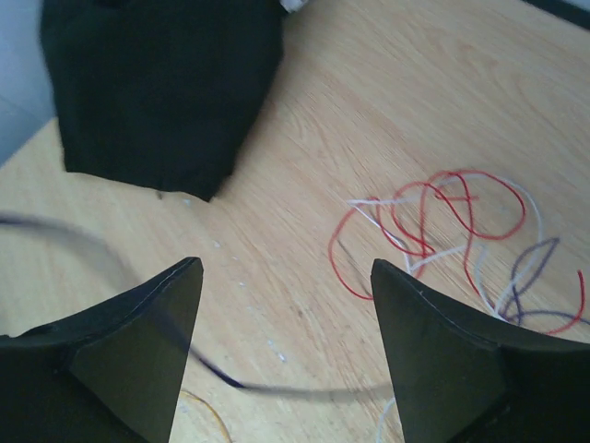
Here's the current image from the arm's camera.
The separation between the fingertips and the dark mass at (156, 93) measures 32 cm.
